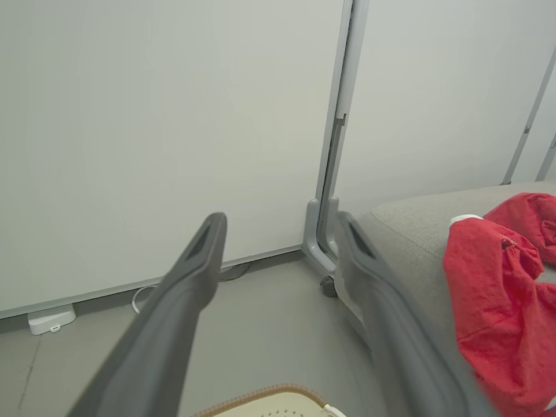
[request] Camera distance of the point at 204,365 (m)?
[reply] Close to 0.629 m.
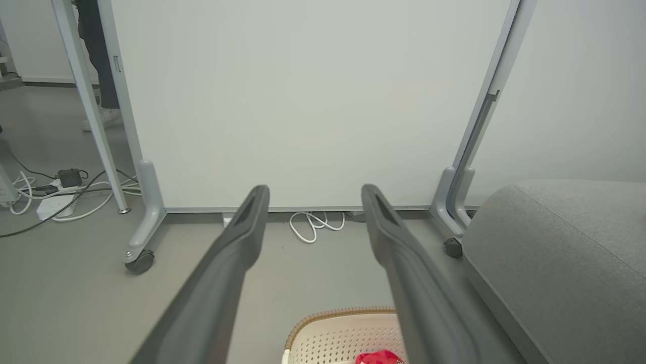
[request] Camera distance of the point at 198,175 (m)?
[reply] Close to 0.731 m.
